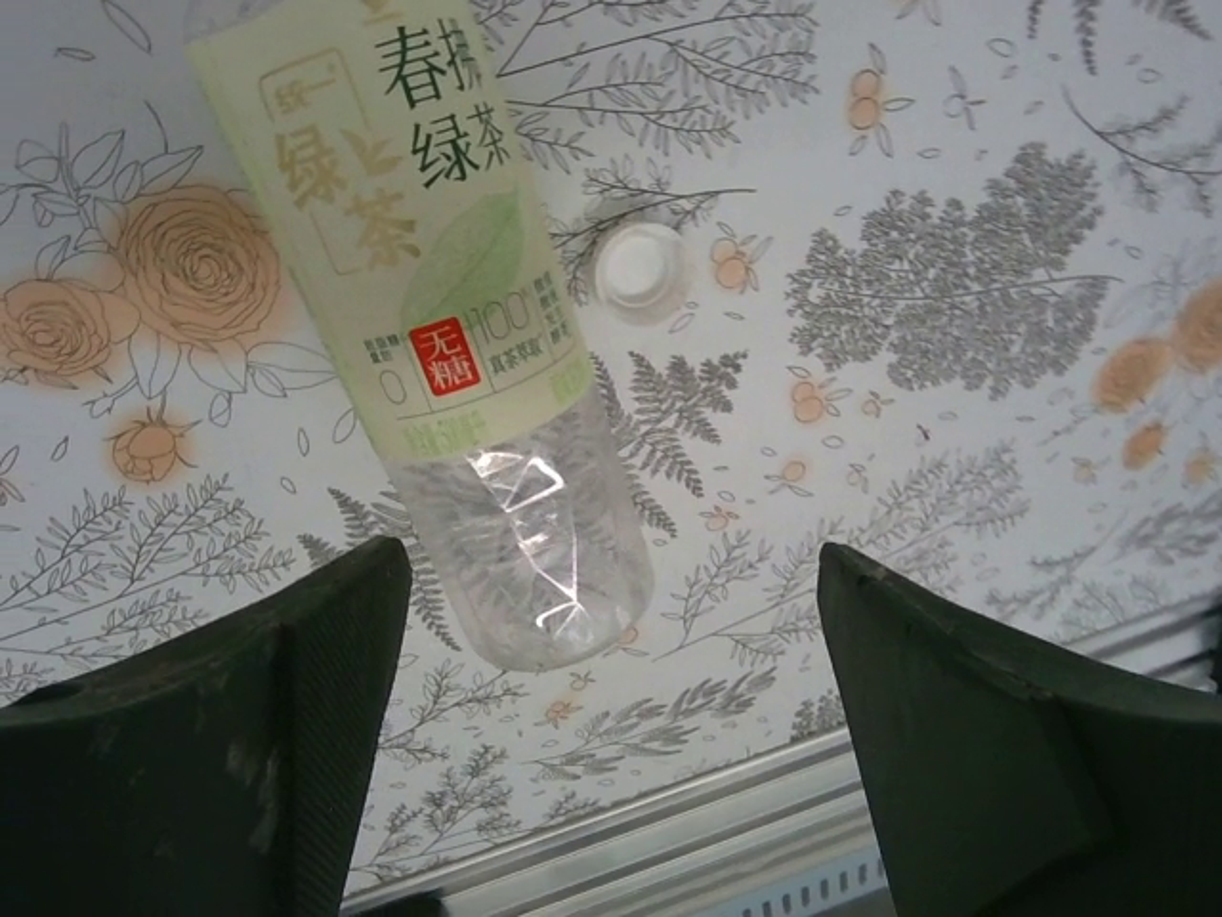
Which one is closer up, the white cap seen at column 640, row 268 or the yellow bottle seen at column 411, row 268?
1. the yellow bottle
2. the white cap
1
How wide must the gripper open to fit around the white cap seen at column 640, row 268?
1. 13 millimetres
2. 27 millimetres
2
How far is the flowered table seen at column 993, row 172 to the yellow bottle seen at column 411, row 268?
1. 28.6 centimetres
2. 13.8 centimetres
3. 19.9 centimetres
3
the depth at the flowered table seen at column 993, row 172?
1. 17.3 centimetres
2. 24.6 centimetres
2
